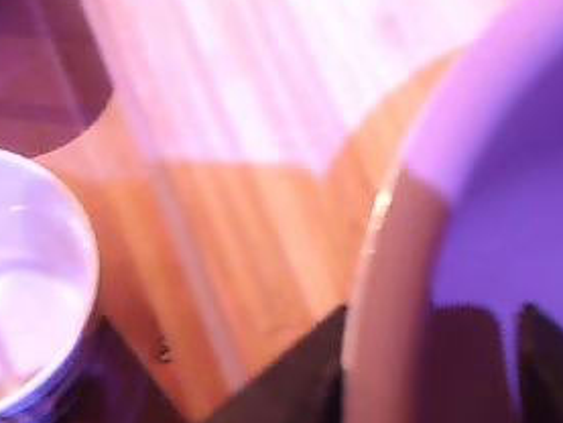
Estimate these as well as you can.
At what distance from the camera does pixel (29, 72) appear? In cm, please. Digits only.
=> 40.5
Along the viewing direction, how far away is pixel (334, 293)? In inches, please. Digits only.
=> 9.3
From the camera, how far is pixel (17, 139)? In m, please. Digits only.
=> 0.393
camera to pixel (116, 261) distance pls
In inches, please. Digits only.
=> 14.9
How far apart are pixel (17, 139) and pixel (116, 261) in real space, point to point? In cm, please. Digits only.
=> 6.6
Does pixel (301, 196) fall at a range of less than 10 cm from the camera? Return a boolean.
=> False
